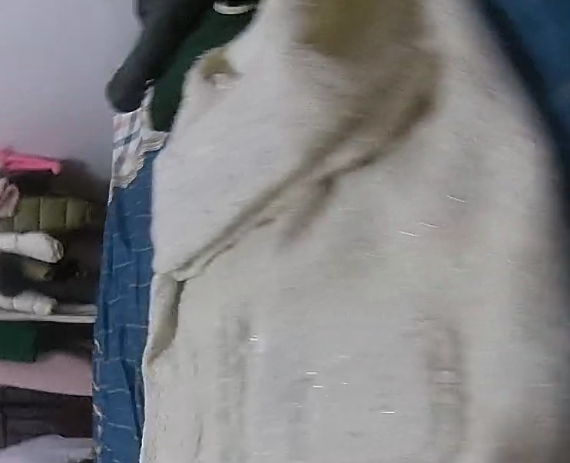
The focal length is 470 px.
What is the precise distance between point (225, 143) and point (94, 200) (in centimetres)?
209.0

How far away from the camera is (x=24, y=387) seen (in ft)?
5.60

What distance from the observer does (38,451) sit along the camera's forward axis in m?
1.72

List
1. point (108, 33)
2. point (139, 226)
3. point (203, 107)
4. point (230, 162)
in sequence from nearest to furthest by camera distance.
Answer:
point (230, 162)
point (203, 107)
point (139, 226)
point (108, 33)

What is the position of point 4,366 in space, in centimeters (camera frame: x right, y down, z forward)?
(-120.0, 46.7, 164.9)

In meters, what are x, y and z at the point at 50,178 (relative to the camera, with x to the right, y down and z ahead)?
(-1.044, -0.285, 1.897)

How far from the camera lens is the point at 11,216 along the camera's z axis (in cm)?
166.2

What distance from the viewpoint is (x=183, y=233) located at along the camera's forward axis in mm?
417

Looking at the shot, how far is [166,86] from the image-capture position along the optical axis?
57.8cm

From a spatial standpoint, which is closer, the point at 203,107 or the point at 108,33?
the point at 203,107

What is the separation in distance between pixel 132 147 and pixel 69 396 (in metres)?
1.45

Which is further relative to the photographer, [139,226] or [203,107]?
[139,226]

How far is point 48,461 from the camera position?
1.73m

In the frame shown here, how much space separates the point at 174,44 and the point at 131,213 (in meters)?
0.39

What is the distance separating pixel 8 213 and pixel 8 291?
0.30 m

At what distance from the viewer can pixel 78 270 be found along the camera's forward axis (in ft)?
6.07

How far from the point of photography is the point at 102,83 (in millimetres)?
1525

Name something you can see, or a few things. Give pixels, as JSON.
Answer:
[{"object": "fluffy cream-white garment", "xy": [368, 315]}]
